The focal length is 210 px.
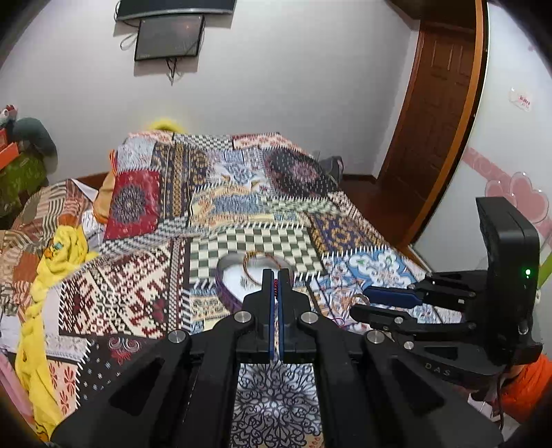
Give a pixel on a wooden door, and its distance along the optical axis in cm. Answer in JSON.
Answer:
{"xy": [431, 138], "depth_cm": 138.2}

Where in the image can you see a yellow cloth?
[51, 269]

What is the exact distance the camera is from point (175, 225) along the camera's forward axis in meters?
0.454

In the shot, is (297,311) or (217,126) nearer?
(297,311)

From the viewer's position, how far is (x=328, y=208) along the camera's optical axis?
63.1cm

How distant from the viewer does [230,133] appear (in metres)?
1.392

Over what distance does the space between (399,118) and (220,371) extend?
2.324 metres

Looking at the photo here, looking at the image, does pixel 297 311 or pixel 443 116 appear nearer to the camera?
pixel 297 311

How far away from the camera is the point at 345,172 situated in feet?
6.721

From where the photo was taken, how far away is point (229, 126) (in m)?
1.350

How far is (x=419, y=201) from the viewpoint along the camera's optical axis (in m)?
1.595

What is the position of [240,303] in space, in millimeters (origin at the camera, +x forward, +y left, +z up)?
(220, 39, -90)

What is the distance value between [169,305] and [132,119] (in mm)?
1366

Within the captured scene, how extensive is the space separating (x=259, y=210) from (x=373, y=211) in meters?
1.589

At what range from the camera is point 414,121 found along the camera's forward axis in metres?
1.527

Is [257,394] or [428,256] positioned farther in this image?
[428,256]

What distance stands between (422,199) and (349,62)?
133.1 centimetres

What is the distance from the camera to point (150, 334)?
0.622 feet

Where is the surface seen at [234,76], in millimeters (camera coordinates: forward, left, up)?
(1124, 276, 954)
